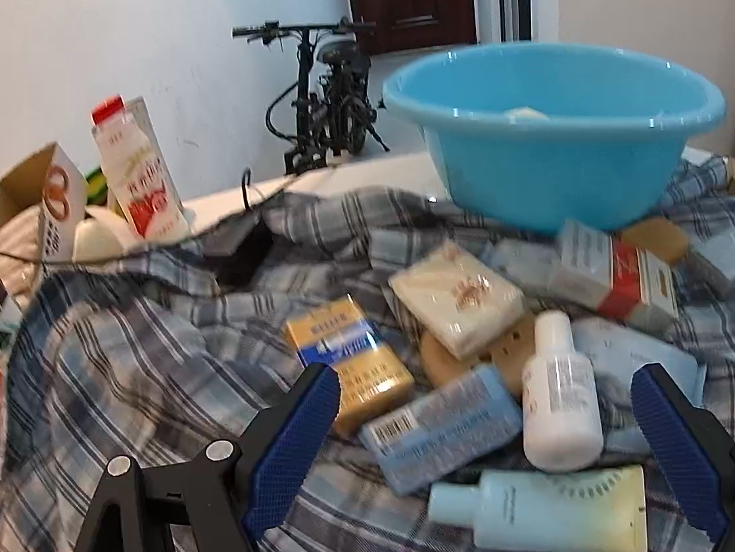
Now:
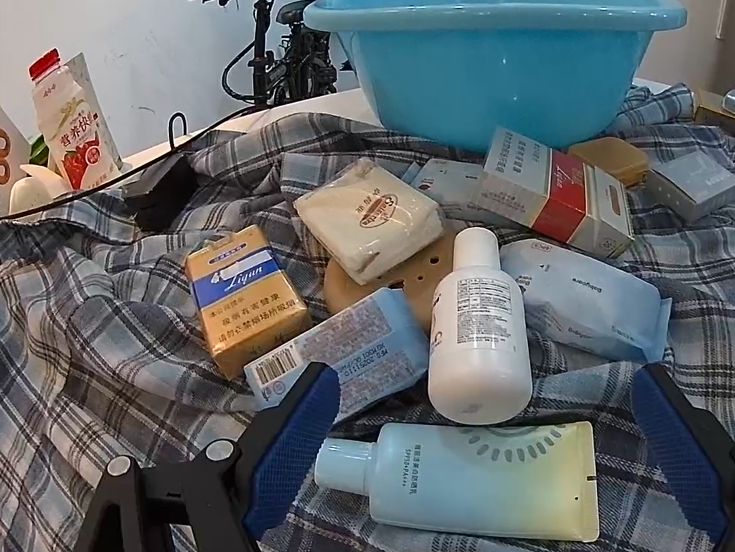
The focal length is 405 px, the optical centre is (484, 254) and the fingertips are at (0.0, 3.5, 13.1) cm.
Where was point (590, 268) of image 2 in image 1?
[643, 343]
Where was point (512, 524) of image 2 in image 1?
[583, 545]
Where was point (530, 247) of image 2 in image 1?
[595, 326]
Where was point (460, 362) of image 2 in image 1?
[551, 427]
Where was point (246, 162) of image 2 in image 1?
[327, 230]
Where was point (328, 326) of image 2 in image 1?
[439, 395]
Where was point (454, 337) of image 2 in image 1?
[546, 408]
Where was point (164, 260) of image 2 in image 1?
[256, 321]
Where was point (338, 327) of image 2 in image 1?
[448, 396]
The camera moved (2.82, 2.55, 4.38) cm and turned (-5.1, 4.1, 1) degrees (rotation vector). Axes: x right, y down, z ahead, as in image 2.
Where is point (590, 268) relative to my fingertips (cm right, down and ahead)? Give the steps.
Match in image 1: (643, 343)
Lens distortion: too large to triangulate
Depth by eye ≈ 19.2 cm
Right of the camera ≈ 5.2 cm
Down from the camera ≈ 0.7 cm
From the fingertips = (right, down, depth) - fingertips = (5.2, 0.7, 19.2) - (0.0, 3.5, 13.1) = (5.2, -2.8, 6.1) cm
Between the fingers? no
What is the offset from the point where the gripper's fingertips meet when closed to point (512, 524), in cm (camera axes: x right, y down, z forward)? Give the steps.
Match in image 1: (583, 545)
Lens distortion: too large to triangulate
Depth by eye ≈ 12.4 cm
Right of the camera ≈ 1.0 cm
Down from the camera ≈ 9.9 cm
From the fingertips = (right, down, depth) - fingertips = (1.0, 9.9, 12.4) - (0.0, 3.5, 13.1) = (1.0, 6.4, -0.7) cm
Between the fingers? no
